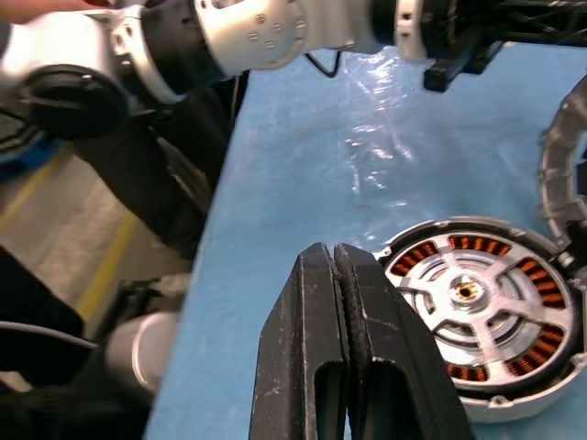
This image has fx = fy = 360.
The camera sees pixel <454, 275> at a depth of 17.3cm.
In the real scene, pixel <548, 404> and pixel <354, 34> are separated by 21.1cm, point to point.
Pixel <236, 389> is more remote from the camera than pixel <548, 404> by 6.1cm.
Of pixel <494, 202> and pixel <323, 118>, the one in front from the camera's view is pixel <494, 202>.
